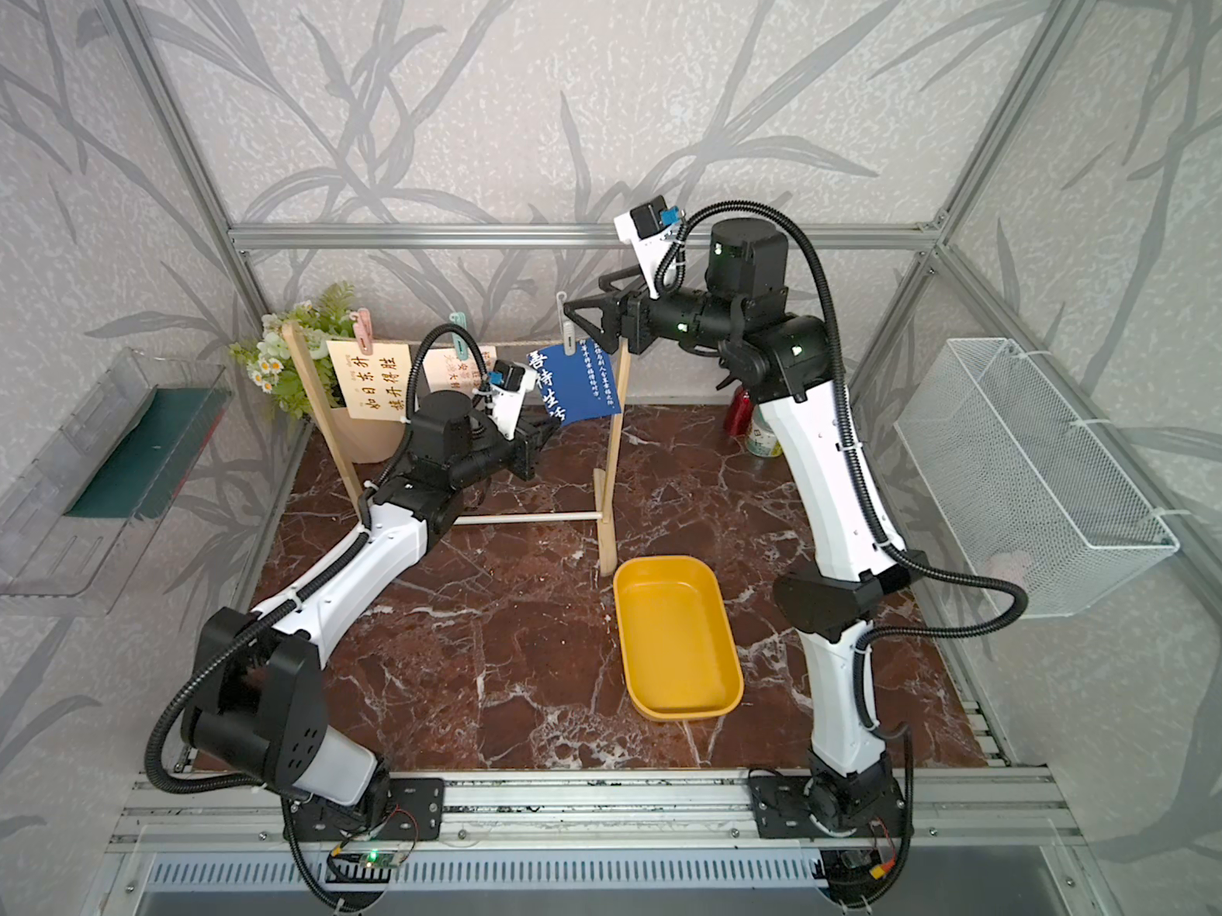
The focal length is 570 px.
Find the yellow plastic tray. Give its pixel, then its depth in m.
(675, 599), 0.945 m
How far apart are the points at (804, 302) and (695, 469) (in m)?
0.379
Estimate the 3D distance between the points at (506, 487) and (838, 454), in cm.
67.8
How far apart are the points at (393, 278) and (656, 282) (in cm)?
62.7
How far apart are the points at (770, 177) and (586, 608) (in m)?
0.753
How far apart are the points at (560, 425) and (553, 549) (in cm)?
29.7
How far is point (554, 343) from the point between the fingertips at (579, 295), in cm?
6.5
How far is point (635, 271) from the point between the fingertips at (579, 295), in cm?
6.9
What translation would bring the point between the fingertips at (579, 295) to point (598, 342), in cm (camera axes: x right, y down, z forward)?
1.8, 6.4, -4.5
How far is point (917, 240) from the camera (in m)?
0.960
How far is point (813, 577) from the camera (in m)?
0.572
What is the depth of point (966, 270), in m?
0.911
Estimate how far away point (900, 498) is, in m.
1.111
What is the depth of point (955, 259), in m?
0.936
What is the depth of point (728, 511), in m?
1.058
